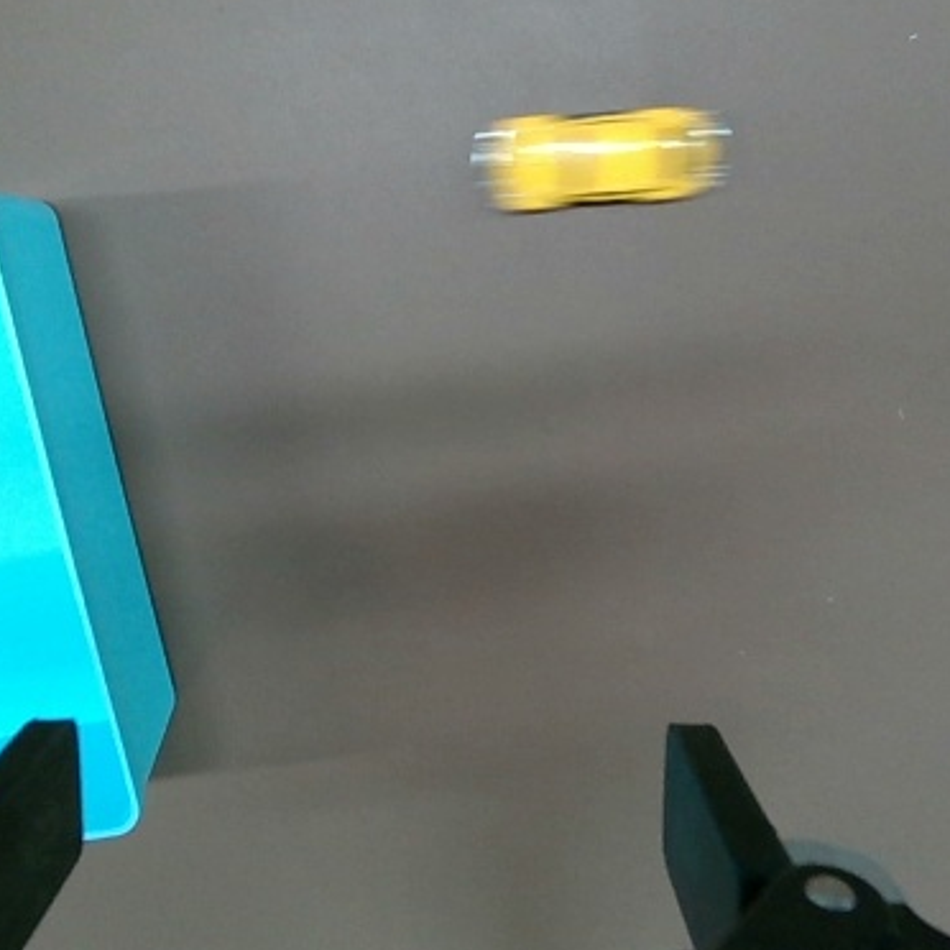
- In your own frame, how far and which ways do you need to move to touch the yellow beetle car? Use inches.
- right 2.6 in, up 5.4 in, forward 14.4 in
